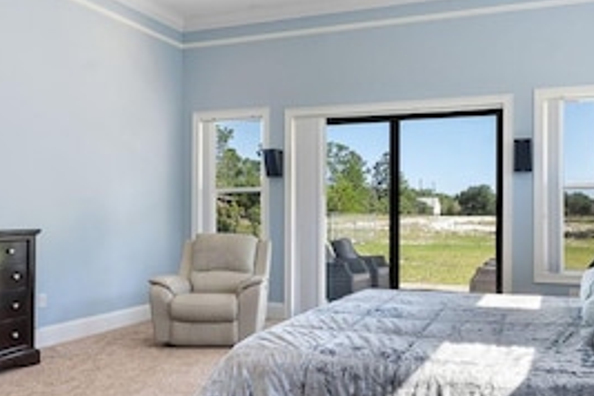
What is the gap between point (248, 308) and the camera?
4.88 meters

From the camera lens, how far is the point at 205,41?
6.44 m

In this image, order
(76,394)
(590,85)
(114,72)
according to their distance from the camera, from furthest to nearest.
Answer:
1. (114,72)
2. (590,85)
3. (76,394)

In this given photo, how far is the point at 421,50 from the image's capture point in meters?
5.40

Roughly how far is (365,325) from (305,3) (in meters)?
4.27

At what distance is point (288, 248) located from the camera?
6065mm

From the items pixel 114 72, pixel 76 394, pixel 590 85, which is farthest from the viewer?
pixel 114 72

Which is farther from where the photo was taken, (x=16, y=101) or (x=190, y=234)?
(x=190, y=234)

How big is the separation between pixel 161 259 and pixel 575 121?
4.24 meters

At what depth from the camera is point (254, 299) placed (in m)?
4.91

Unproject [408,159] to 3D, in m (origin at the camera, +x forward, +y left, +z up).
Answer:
(5.76, -1.12, 0.38)

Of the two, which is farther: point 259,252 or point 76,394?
point 259,252

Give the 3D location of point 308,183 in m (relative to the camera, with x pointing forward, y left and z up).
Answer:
(6.05, -0.15, 0.15)

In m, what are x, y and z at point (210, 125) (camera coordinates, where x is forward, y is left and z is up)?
(6.56, 0.90, 0.78)

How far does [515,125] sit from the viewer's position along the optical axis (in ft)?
16.5

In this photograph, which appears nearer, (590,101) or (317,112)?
(590,101)

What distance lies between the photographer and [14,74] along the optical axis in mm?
4766

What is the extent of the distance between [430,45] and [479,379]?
4.27 metres

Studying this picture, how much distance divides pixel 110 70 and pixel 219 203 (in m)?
1.76

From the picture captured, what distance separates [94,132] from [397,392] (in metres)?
4.45

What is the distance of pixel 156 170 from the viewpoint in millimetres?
6244

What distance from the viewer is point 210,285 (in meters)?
5.21

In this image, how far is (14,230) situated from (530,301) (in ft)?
11.8
